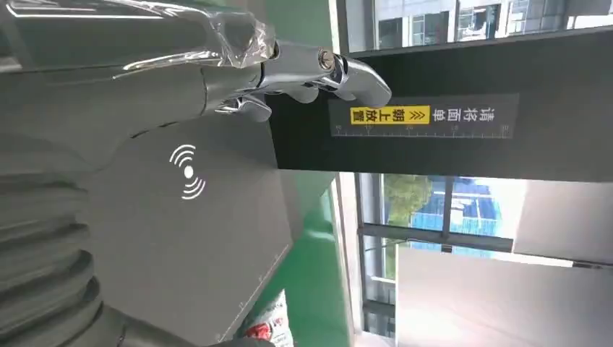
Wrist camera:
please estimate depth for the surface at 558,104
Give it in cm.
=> Around 27.5 centimetres.
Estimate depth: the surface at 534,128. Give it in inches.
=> That's 11.4 inches.
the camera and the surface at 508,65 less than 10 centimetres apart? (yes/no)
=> No.
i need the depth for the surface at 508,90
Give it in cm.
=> Roughly 28.7 centimetres from the viewpoint.
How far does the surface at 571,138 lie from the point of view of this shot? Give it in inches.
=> Roughly 11.0 inches from the viewpoint.
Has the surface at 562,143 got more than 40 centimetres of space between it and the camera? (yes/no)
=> No.
